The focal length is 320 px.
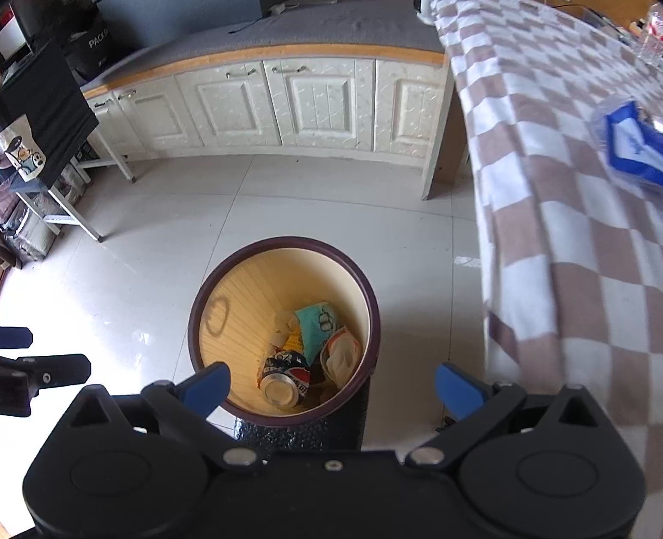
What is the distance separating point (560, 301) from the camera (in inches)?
4.75

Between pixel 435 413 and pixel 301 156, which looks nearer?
pixel 435 413

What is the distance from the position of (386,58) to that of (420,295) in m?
0.69

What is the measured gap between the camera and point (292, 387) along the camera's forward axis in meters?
0.48

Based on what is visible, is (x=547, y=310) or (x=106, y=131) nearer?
(x=547, y=310)

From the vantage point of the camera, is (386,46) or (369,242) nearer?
(386,46)

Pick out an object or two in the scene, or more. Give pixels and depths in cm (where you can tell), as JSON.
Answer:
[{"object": "brown-and-white checked cloth", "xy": [565, 203], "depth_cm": 14.7}, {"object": "can", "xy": [284, 381], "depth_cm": 48.0}, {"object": "blue-and-white package", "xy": [638, 147]}, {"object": "plastic bottle", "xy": [653, 31]}, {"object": "metal-legged rack", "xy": [73, 213], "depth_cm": 94.2}]

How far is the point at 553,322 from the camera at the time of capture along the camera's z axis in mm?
116

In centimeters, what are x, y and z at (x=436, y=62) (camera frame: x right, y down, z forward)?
(28.3, -57.0, 70.8)

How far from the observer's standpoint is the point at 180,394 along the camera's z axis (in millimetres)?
88

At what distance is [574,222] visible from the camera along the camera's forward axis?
0.460 feet

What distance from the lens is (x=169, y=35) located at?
868mm

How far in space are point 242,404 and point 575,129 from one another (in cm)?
45.4

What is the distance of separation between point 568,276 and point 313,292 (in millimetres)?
436

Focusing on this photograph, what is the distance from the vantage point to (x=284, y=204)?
3.597 ft

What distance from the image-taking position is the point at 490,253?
167 millimetres

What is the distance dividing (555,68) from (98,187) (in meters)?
1.79

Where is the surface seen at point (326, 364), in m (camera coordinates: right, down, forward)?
(-0.008, 0.159, 0.523)
